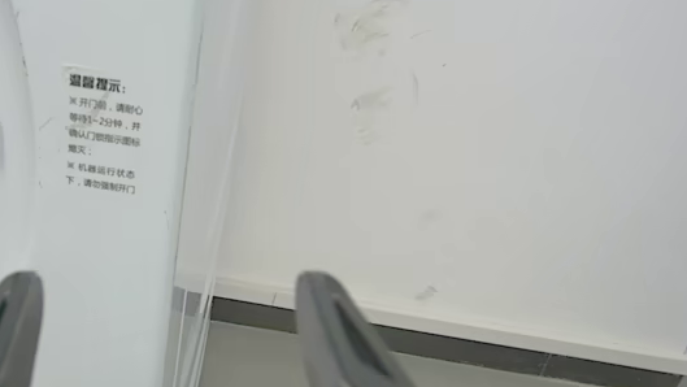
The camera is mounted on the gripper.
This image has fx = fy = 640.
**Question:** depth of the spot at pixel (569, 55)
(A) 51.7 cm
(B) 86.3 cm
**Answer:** B

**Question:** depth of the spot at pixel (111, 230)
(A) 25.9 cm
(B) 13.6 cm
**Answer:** A

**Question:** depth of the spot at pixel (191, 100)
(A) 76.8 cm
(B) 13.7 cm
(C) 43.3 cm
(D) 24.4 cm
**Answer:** D

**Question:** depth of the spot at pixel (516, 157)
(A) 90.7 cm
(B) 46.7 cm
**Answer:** A

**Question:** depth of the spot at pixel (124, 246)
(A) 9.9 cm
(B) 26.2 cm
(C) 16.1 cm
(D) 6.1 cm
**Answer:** B

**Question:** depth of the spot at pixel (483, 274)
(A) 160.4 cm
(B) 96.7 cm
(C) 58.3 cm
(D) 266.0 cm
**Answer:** B

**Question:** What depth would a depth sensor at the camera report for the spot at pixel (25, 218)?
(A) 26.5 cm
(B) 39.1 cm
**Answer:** A

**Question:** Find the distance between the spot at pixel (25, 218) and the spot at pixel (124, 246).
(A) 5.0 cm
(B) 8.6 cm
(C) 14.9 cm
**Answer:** A

